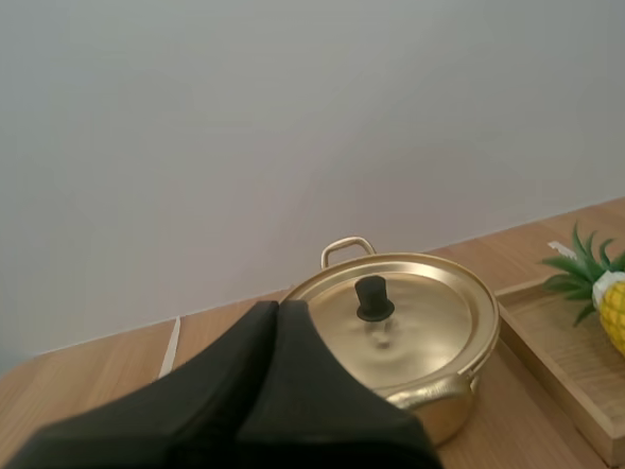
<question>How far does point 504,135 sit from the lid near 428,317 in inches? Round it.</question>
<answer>12 inches</answer>
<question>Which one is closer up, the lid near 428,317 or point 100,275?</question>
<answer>the lid near 428,317</answer>
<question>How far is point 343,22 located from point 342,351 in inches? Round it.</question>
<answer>13 inches</answer>
